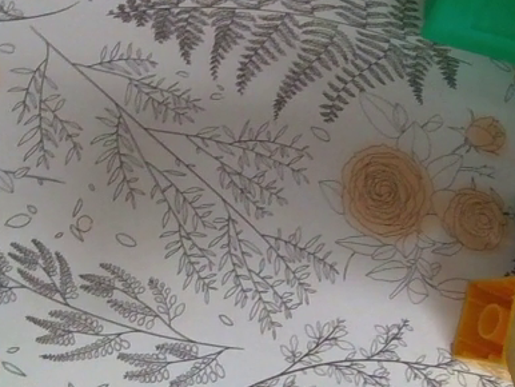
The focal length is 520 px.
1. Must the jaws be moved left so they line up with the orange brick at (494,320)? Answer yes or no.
no
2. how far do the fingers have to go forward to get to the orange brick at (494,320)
2.9 inches
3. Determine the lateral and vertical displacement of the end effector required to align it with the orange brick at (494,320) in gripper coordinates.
right: 3.6 inches / down: 2.7 inches
